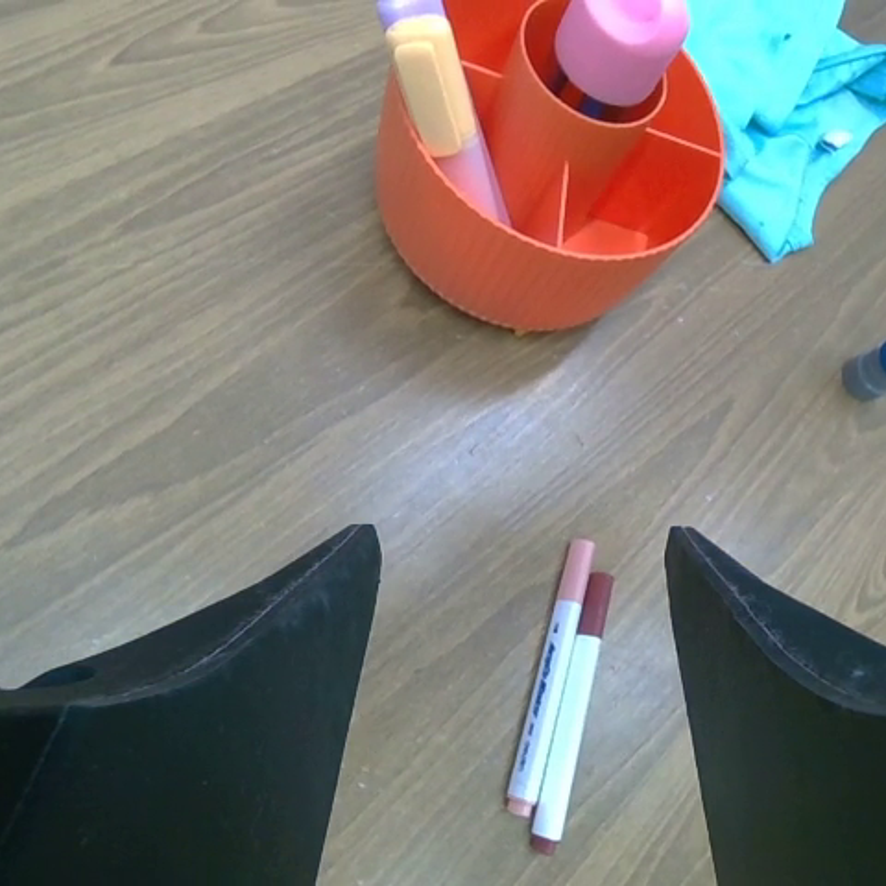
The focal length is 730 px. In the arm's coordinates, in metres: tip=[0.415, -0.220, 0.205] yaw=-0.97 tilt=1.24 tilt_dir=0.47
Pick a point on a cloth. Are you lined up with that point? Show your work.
Cloth: at (790, 82)
Going straight down, the gripper lands at: (393, 629)
Offset right in the picture ≈ 0.227 m
Offset up in the picture ≈ 0.351 m
Picture right, in the arm's axes = (cos(yaw), sin(yaw)) = (cos(-0.97), sin(-0.97)) = (0.565, -0.825)
Picture up, in the arm's axes = (-sin(yaw), cos(yaw)) = (0.825, 0.565)
Move = offset right × picture right + offset up × picture up = 0.227 × (0.565, -0.825) + 0.351 × (0.825, 0.565) = (0.418, 0.011) m
Goal = tip + move = (0.415, -0.220) + (0.418, 0.011) = (0.833, -0.209) m
Distance to move = √(0.418² + 0.011²) = 0.418 m
Lined up (within 0.02 m)? 0.418 ≥ 0.02, so no
